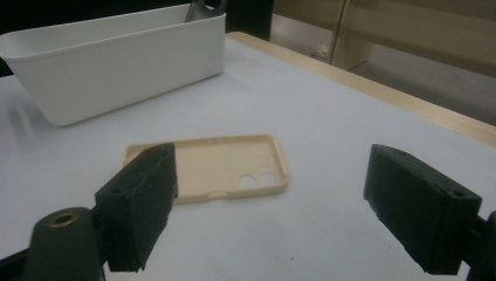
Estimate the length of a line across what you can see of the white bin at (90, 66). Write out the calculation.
True span ≈ 25.7 cm
Edges: (20, 81), (224, 49)
Span in pixels = √((224 − 20)² + (81 − 49)²) = 206 px
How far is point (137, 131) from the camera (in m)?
0.312
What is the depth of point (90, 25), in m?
0.363
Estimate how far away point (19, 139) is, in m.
0.297
